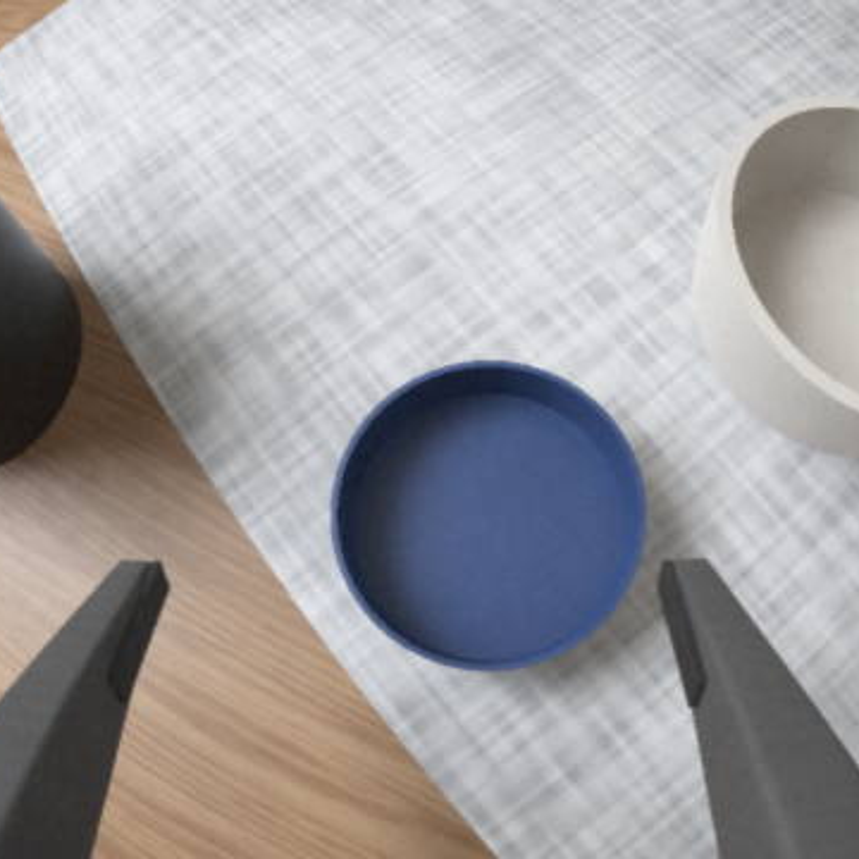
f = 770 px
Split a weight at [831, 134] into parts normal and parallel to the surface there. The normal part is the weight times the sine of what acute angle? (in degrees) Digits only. 4
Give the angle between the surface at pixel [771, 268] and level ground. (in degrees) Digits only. 0
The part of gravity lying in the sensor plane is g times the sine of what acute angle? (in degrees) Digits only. 17
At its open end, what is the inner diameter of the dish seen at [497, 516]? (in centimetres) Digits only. 7
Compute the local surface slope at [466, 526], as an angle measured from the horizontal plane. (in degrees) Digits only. 0
